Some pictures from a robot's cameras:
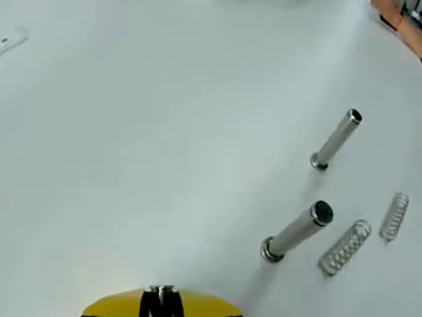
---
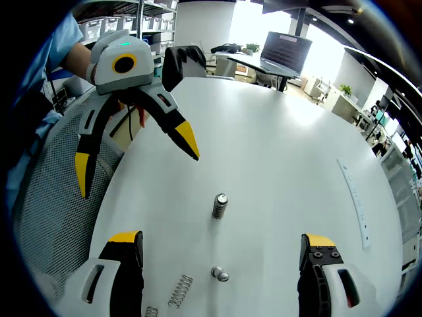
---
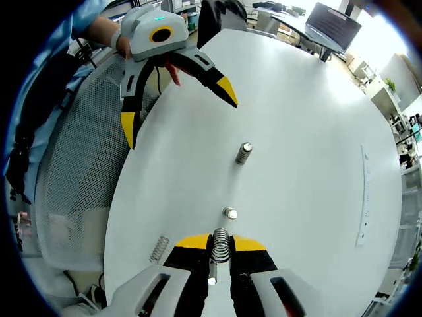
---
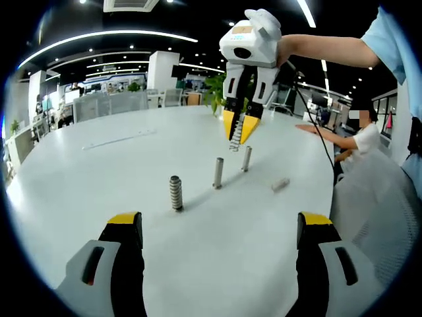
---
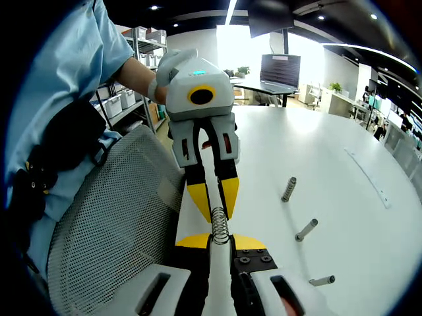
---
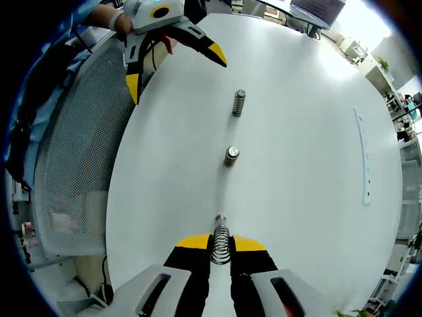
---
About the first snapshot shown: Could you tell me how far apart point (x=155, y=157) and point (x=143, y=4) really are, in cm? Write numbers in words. Twenty-nine centimetres
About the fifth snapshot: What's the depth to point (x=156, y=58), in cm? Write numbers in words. Two hundred three centimetres
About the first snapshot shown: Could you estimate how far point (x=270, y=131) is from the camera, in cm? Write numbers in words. Twenty-one centimetres
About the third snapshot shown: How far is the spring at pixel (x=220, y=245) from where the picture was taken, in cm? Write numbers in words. Ten centimetres
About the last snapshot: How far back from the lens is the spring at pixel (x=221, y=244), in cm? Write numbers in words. Ten centimetres
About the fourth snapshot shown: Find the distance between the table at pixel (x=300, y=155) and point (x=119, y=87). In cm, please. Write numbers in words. Six hundred fourteen centimetres
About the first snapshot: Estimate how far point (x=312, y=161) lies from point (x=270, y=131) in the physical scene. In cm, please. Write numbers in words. Four centimetres
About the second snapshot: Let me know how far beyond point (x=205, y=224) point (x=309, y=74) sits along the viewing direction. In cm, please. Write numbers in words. Two hundred thirty centimetres
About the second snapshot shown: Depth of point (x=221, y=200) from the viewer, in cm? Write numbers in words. Fifteen centimetres
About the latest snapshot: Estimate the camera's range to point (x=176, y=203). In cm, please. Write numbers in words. Twenty centimetres
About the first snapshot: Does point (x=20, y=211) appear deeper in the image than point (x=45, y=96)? Nope
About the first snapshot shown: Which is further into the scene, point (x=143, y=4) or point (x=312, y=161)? Point (x=143, y=4)
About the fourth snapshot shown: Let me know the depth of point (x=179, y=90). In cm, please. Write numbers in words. Three hundred five centimetres
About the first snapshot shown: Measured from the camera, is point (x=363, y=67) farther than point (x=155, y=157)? Yep
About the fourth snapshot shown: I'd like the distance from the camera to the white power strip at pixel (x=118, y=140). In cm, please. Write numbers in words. Thirty-nine centimetres
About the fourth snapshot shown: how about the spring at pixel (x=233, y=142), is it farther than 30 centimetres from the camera Nope
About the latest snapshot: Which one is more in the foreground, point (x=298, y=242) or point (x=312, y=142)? Point (x=298, y=242)
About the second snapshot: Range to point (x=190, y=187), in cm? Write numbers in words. Twenty-two centimetres
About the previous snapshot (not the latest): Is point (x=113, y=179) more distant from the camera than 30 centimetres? Nope
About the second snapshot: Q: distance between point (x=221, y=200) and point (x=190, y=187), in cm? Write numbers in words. Nine centimetres
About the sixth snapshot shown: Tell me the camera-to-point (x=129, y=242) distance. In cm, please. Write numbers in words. Nineteen centimetres
